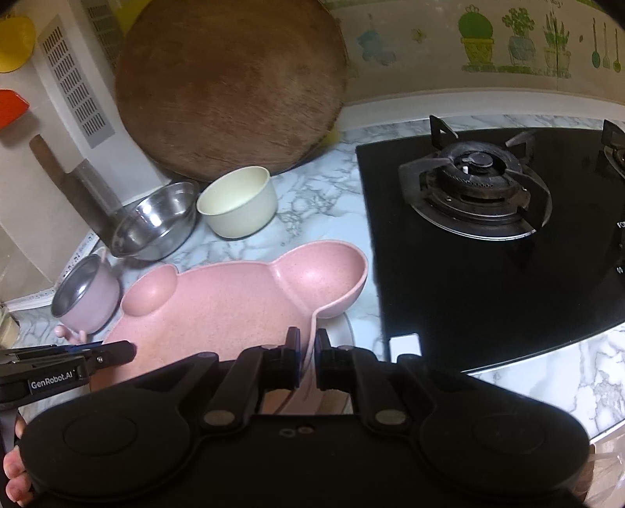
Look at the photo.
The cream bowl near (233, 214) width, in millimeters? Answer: 100 mm.
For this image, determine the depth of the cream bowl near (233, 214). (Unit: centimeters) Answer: 35.4 cm.
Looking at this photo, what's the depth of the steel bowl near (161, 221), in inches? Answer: 18.9 in.
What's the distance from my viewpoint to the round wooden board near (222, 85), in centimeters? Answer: 36.3 cm.
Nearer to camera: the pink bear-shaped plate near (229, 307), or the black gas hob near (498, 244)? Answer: The pink bear-shaped plate.
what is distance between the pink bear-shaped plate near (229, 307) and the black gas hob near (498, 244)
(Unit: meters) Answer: 0.267 m.
